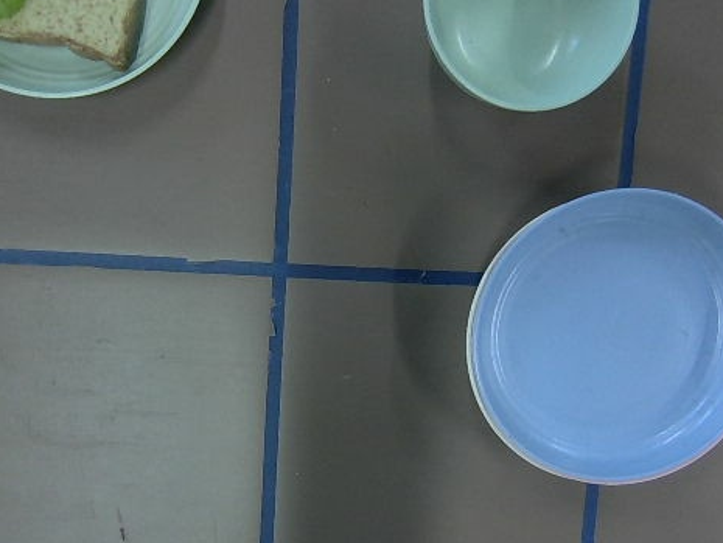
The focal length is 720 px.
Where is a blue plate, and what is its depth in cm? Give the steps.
Position in the image: (621, 322)
Endpoints: (618, 190), (618, 483)
Size in the image = 483 - 190 = 293 px
Physical size ≈ 20.4 cm
Depth = focal length * physical size / size in the image = 720 * 20.4 / 293 = 50.1 cm
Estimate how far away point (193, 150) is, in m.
0.495
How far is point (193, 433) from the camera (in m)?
0.519
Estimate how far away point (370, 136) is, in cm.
50.2
